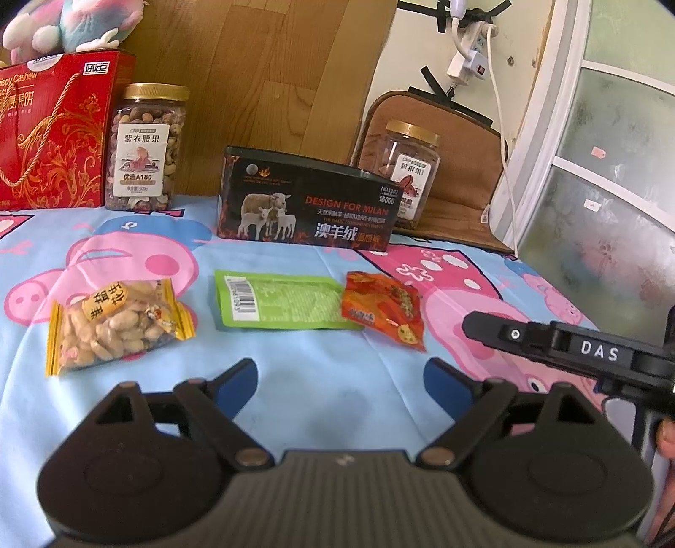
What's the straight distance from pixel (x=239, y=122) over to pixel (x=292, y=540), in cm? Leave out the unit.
51
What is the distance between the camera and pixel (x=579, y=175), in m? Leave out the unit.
0.49
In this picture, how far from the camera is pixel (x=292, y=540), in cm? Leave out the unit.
4
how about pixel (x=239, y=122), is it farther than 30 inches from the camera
no
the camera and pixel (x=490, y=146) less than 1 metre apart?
yes
